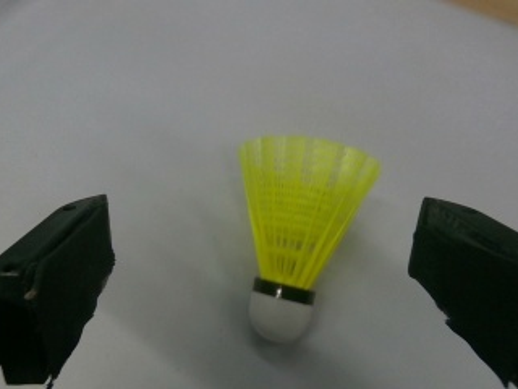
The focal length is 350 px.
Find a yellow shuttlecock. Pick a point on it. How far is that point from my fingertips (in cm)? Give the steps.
Where the fingertips would meet: pixel (252, 214), depth ≈ 11.2 cm
Yellow shuttlecock: pixel (309, 175), depth ≈ 14.3 cm
Forward = object depth − fingertip depth = 14.3 − 11.2 = 3.1 cm
Right of the fingertips ≈ 2.6 cm
Down from the fingertips ≈ -1.4 cm
Straight-line distance = √(forward² + right² + down²) = √(3.1² + 2.6² + (-1.4)²) = 4.3 cm
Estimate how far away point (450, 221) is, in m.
0.075
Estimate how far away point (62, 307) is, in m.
0.068
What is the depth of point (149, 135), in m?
0.208
